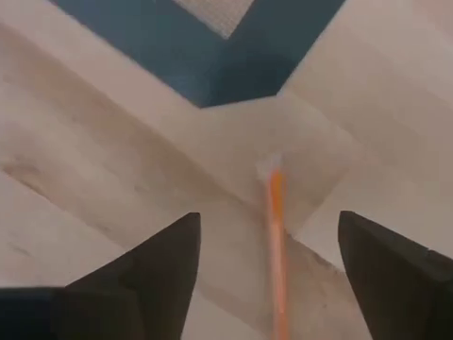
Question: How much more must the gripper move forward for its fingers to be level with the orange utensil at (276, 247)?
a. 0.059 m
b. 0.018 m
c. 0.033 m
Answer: b.

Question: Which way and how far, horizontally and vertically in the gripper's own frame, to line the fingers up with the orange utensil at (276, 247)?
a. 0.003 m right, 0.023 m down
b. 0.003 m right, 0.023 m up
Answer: a.

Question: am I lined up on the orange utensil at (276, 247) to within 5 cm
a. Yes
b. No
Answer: a.

